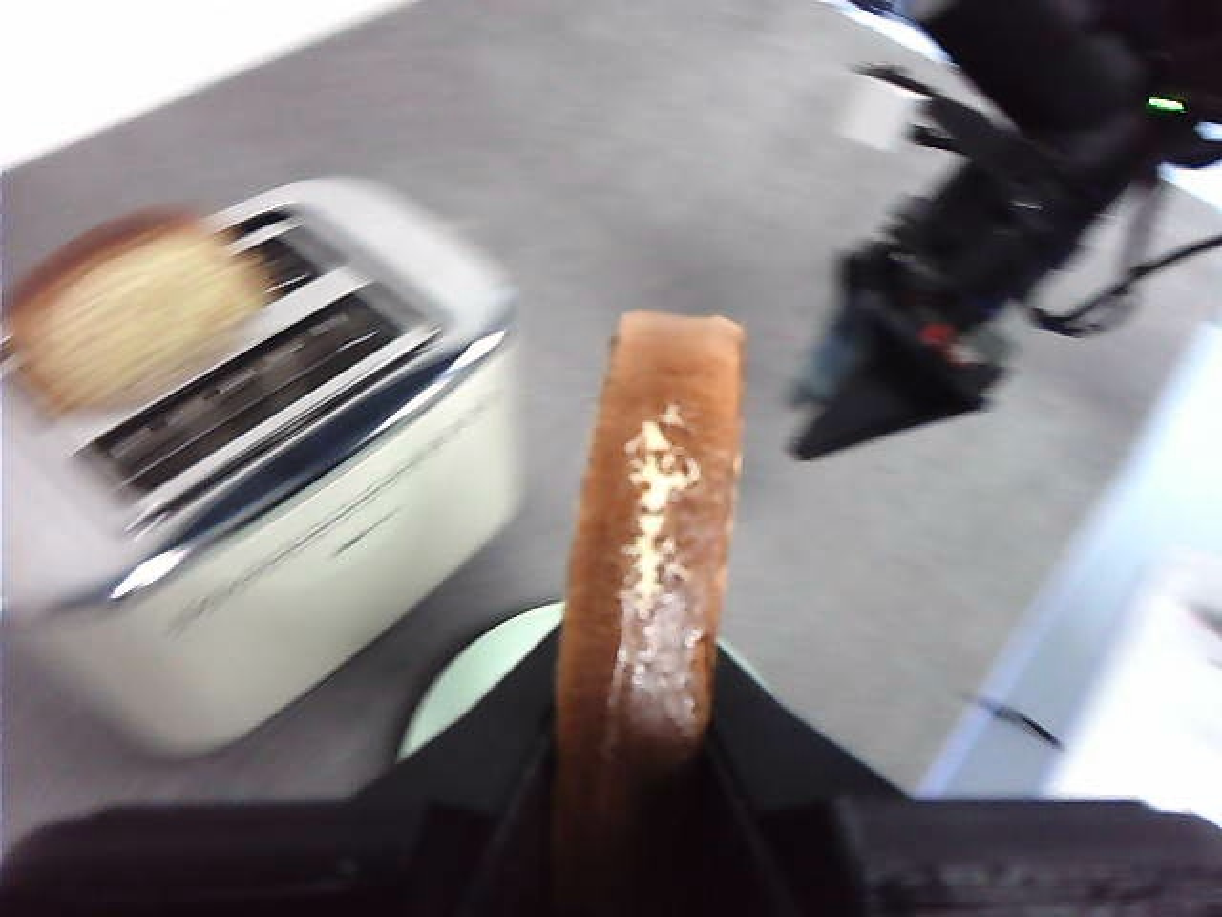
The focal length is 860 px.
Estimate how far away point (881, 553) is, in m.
0.560
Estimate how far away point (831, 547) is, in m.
0.559
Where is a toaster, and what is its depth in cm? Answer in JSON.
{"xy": [214, 539], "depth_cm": 32.6}
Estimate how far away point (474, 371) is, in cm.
39.1
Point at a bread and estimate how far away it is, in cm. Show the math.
Pixel: (142, 295)
Edge pixels: (24, 381), (223, 239)
Span in the image = sqrt((223 - 24)^2 + (381 - 239)^2) = 244 px
Real span ≈ 9.7 cm
Distance = focal length * real span / span in the image = 860 * 9.7 / 244 = 34.2 cm
